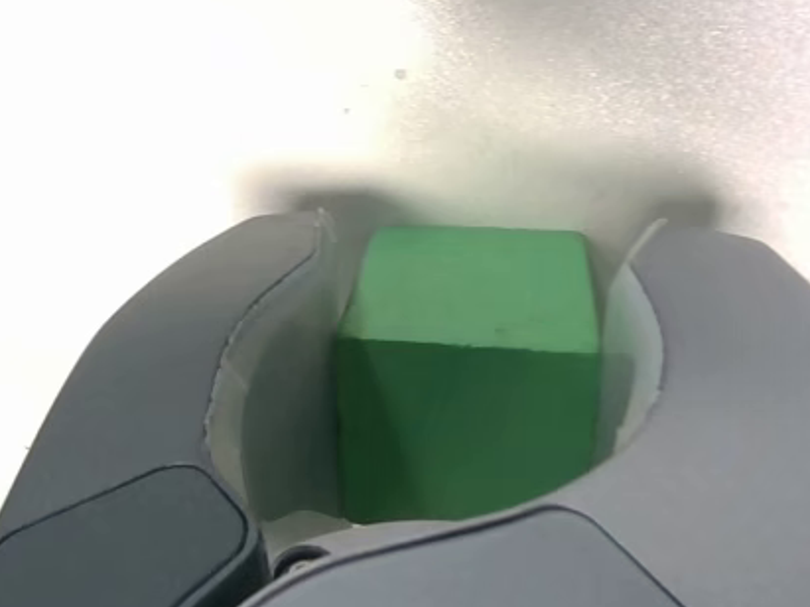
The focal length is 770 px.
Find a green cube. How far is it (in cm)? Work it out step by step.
Position in the image: (466, 357)
Edge pixels: (338, 377), (597, 366)
Size in pixels = √((597 - 338)² + (377 - 366)²) = 259 px
Physical size ≈ 3.8 cm
Distance from the camera = focal length · physical size / size in pixels = 770 · 3.8 / 259 = 11.3 cm
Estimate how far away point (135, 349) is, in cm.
9.1
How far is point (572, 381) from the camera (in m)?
0.110
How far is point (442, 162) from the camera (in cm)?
13.8
